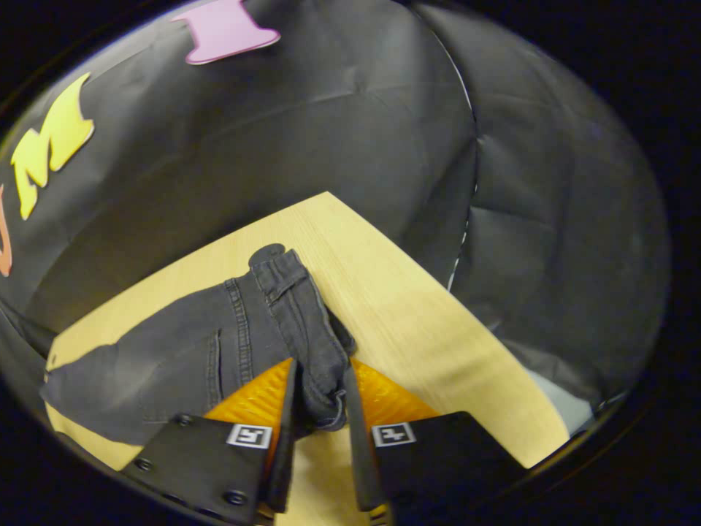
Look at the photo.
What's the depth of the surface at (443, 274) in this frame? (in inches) 27.8 inches
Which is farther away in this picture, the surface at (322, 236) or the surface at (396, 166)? the surface at (396, 166)
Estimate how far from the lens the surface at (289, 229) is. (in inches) 11.9 inches
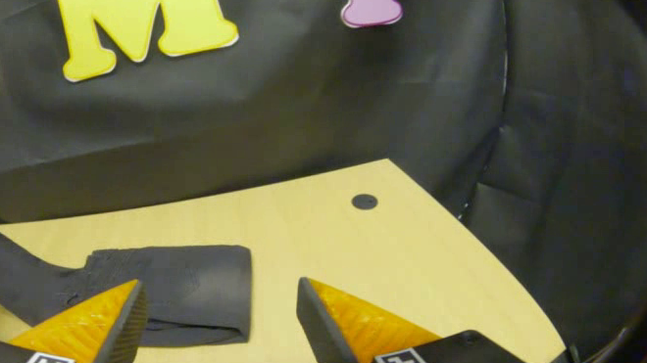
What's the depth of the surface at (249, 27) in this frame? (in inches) 19.8 inches
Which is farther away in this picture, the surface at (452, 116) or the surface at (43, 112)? the surface at (452, 116)
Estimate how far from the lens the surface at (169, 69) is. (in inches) 19.2 inches
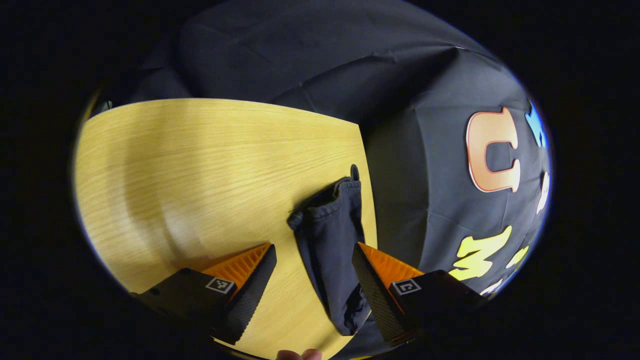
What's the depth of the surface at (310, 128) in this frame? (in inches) 9.1 inches
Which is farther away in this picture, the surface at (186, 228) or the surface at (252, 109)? the surface at (252, 109)
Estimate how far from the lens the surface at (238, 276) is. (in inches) 3.0 inches
